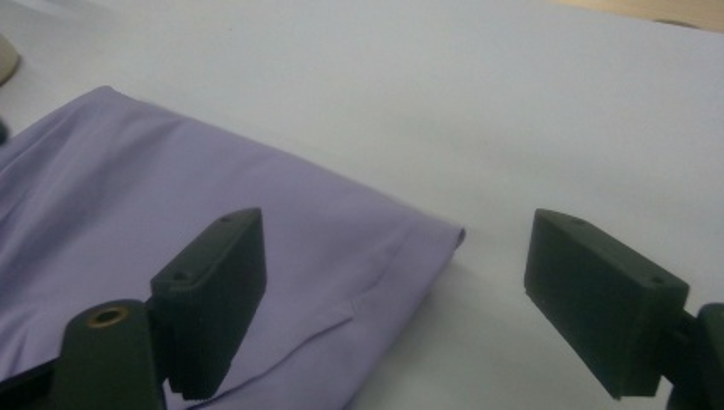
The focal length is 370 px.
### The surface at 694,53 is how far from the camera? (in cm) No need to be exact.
Around 19 centimeters.

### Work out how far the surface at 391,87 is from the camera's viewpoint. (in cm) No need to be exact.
Around 21 centimeters.

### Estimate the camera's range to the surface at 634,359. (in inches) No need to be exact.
Around 3 inches.

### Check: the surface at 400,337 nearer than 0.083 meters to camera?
No.

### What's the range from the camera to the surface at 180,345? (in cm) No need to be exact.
Around 6 centimeters.

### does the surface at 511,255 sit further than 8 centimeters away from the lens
Yes.

